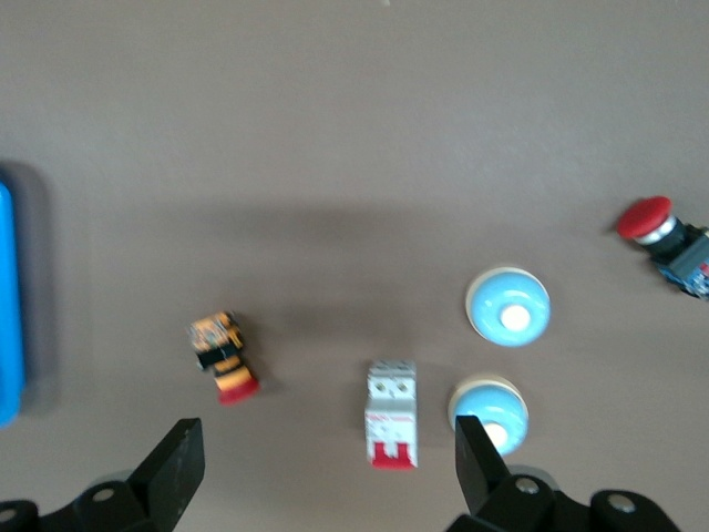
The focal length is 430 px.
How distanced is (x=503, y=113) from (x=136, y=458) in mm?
477

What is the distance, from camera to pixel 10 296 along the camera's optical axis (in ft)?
1.31

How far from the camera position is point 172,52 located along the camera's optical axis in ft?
1.17

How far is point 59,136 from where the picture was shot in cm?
38.5

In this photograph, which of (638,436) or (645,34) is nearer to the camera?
(645,34)

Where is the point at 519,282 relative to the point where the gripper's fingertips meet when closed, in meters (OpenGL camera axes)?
(0.132, 0.049, -0.157)

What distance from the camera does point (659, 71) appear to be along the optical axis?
30.5cm

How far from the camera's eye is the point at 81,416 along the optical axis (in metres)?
0.44

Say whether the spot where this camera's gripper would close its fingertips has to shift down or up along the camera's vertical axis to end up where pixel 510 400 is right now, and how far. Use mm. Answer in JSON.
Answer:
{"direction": "down", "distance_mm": 46}

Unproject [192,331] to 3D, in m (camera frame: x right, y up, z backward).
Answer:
(-0.143, -0.056, -0.372)

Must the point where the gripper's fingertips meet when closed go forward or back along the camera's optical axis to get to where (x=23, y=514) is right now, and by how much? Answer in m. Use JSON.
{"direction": "back", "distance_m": 0.068}

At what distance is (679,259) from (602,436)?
16.2 centimetres

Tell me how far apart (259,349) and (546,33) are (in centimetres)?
34.7

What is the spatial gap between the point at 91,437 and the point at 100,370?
79 millimetres

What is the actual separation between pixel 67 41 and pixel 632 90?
0.46m

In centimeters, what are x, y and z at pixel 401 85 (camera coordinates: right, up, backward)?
(3.5, 14.2, -33.4)

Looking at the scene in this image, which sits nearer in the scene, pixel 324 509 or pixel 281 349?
pixel 281 349

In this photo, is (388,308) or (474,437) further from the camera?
(388,308)

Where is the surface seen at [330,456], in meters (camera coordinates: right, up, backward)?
(-0.025, -0.178, -0.405)

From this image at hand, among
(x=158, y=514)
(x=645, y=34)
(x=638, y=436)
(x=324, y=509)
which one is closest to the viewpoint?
(x=158, y=514)

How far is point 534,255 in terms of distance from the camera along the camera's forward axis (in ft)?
1.12

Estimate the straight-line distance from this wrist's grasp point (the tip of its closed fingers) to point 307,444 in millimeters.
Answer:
268

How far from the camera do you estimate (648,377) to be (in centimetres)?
34.7

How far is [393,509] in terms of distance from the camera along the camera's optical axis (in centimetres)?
40.6

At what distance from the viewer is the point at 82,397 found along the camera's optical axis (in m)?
0.44

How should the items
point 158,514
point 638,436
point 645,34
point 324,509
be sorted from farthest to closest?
point 324,509
point 638,436
point 645,34
point 158,514

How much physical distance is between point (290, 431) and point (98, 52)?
37.9 centimetres
